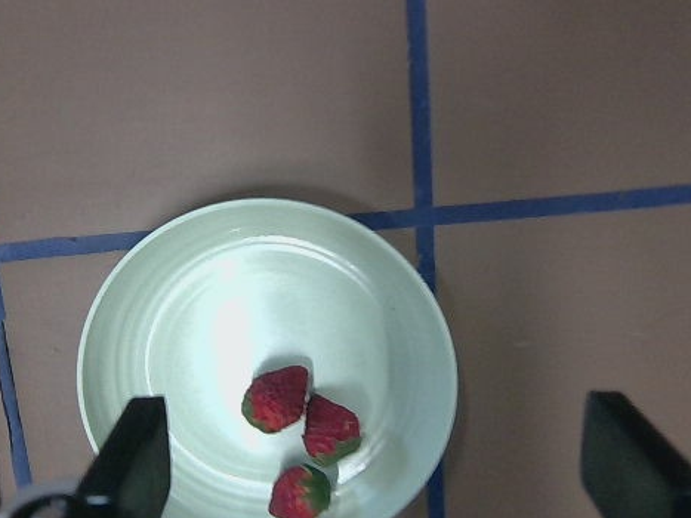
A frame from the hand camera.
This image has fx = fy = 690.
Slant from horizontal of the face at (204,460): 9 deg
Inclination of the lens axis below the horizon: 76 deg
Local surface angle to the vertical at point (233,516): 62 deg
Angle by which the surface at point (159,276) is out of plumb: 68 deg
